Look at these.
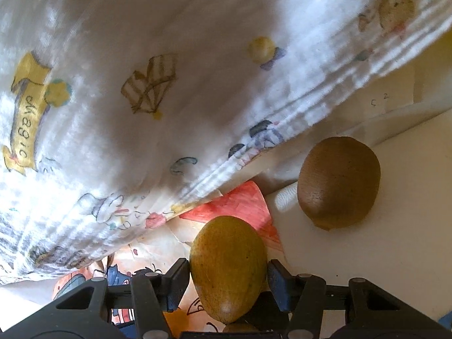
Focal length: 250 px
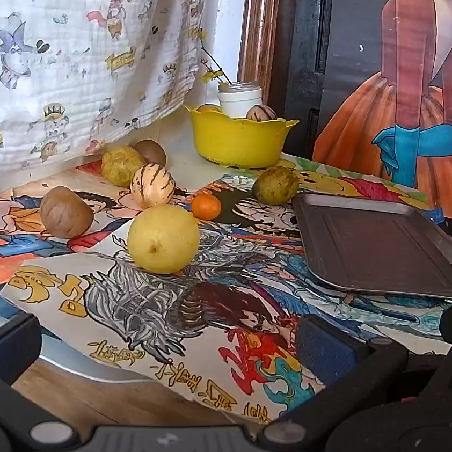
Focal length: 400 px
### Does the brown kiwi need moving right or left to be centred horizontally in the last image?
right

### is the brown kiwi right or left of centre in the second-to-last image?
right

